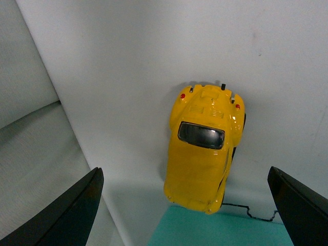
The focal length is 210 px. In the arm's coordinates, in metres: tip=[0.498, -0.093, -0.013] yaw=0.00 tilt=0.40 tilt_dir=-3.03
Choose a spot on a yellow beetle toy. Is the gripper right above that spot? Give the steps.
Yellow beetle toy: at (205, 148)
Going straight down, the gripper lands at: (193, 145)
Error right in the image ≈ 0.007 m
Error up in the image ≈ -0.001 m
Image right, in the arm's axes = (cos(yaw), sin(yaw)) = (cos(0.00), sin(0.00)) = (1.000, 0.000)
Image up, in the arm's axes = (-sin(yaw), cos(yaw)) = (0.000, 1.000)
Move = error right * image right + error up * image up = 0.007 * (1.000, 0.000) + (-0.001) * (0.000, 1.000) = (0.007, -0.001) m
Target = tip + move = (0.498, -0.093) + (0.007, -0.001) = (0.505, -0.094) m
Length of the move = sqrt(0.007^2 + (-0.001)^2) = 0.007 m
Lined up (within 0.02 m)? 0.007 < 0.02, so yes
